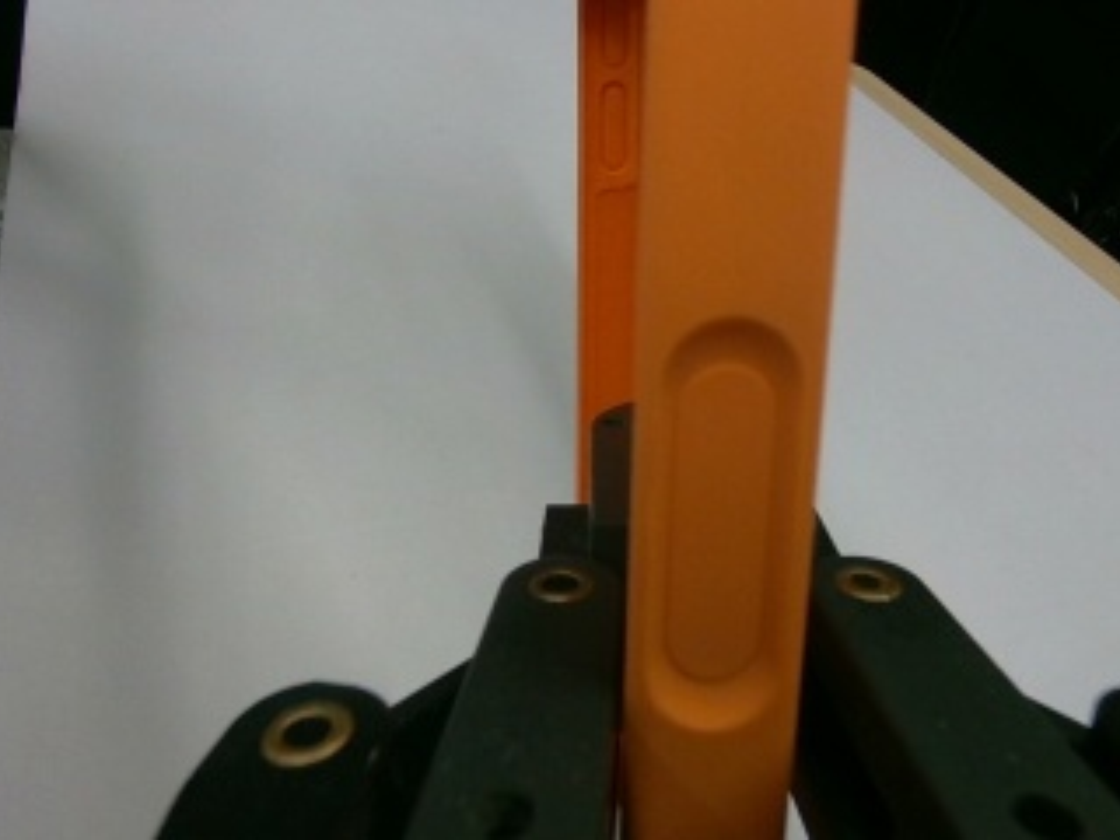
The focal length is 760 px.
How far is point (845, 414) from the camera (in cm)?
28.4
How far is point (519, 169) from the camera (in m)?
0.350
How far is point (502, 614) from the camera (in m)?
0.073
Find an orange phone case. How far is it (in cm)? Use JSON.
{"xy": [747, 57], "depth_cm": 4.7}
